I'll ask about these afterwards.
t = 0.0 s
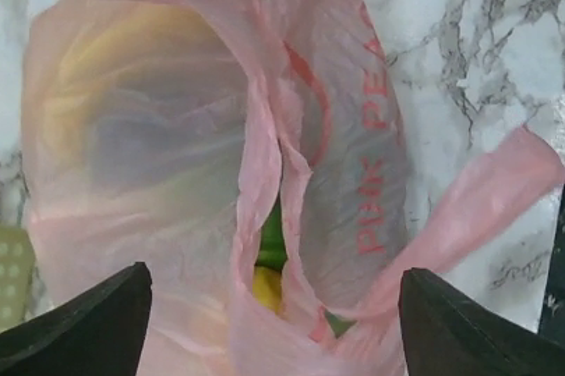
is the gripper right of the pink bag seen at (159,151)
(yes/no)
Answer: Yes.
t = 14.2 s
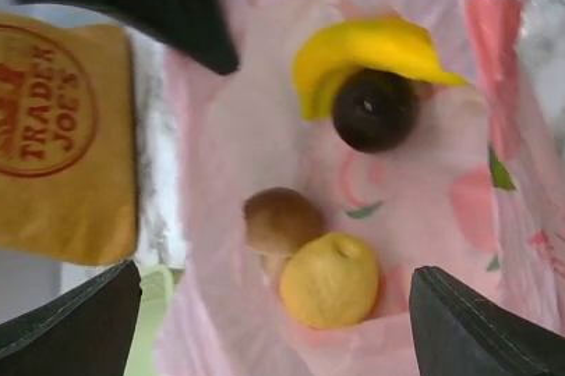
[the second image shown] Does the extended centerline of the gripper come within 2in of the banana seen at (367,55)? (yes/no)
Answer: No.
